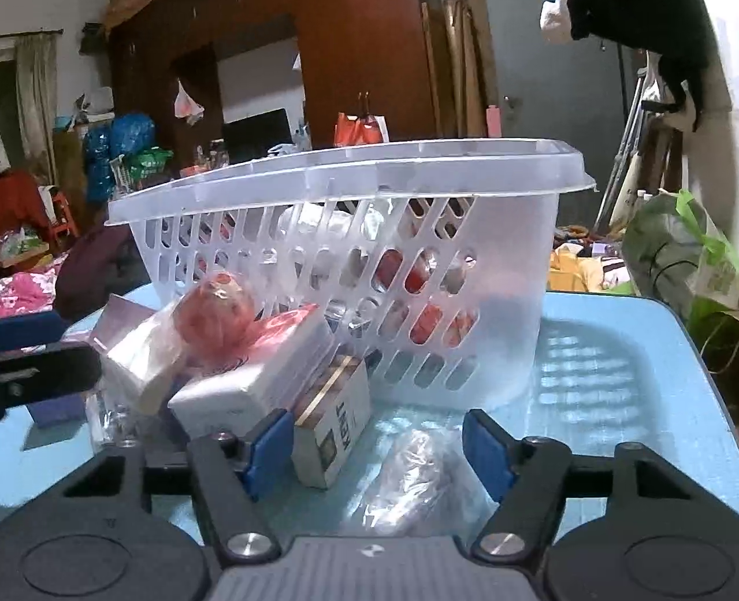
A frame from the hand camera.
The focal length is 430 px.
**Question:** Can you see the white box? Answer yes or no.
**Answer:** yes

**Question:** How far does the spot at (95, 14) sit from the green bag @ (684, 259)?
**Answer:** about 4.63 m

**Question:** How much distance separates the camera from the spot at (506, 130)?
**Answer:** about 2.33 m

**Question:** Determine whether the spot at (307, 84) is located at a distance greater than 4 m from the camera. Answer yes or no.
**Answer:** no

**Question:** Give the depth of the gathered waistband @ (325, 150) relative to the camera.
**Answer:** No gathered waistband in view, so I can't say.

